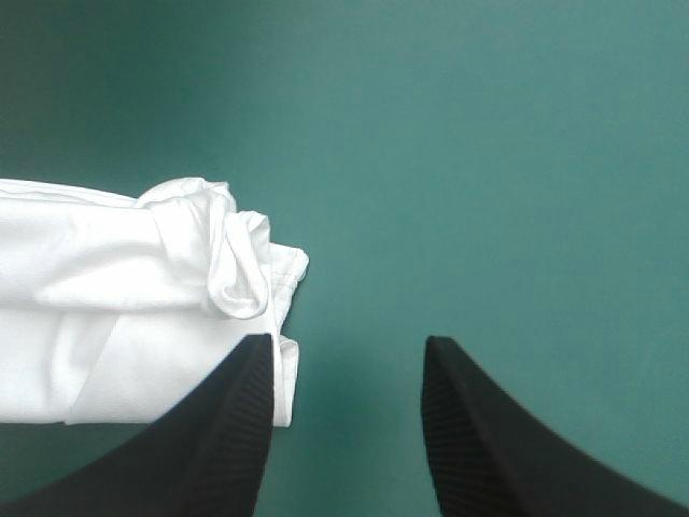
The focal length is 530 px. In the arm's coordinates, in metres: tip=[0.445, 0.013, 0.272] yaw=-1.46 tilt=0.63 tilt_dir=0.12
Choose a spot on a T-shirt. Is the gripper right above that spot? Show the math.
T-shirt: at (120, 280)
Spot straight below the gripper: (342, 377)
Offset right in the image ≈ -0.122 m
Offset up in the image ≈ 0.048 m
Image right, in the arm's axes = (cos(yaw), sin(yaw)) = (cos(-1.46), sin(-1.46)) = (0.111, -0.994)
Image up, in the arm's axes = (-sin(yaw), cos(yaw)) = (0.994, 0.111)
Move = offset right × image right + offset up × image up = -0.122 × (0.111, -0.994) + 0.048 × (0.994, 0.111) = (0.034, 0.127) m
New position = tip + move = (0.445, 0.013) + (0.034, 0.127) = (0.479, 0.140) m
Distance to move = √(0.034² + 0.127²) = 0.131 m
Lined up (within 0.02 m)? 0.131 ≥ 0.02, so no
